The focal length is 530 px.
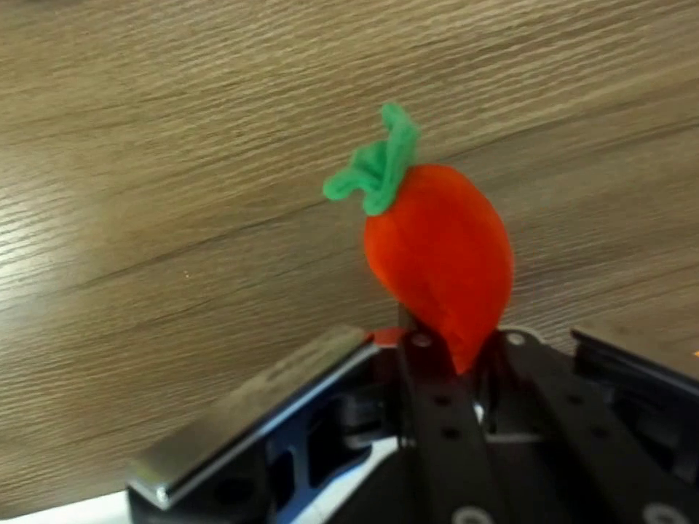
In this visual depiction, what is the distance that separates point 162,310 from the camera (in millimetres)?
294

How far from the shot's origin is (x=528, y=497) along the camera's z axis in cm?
8.4

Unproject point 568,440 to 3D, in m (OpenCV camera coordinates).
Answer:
(0.036, 0.030, 0.088)

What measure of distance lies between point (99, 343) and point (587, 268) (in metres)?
0.277

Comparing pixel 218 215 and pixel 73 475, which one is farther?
pixel 73 475

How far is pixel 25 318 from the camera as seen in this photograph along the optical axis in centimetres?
29.2

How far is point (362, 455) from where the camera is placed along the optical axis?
0.403 feet

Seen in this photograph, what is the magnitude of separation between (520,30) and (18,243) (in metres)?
0.262

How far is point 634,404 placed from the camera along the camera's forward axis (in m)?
0.112

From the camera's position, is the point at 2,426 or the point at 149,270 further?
the point at 2,426

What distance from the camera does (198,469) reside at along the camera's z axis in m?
0.086

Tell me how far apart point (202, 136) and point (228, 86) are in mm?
27

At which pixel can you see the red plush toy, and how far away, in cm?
(448, 243), 13.6 cm

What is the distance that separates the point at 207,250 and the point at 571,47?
199 mm

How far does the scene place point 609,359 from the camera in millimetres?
118

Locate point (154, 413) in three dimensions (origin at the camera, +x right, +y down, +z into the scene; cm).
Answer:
(-12.0, 9.3, 32.8)

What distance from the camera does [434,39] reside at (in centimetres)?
23.6

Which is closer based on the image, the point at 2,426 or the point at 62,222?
the point at 62,222
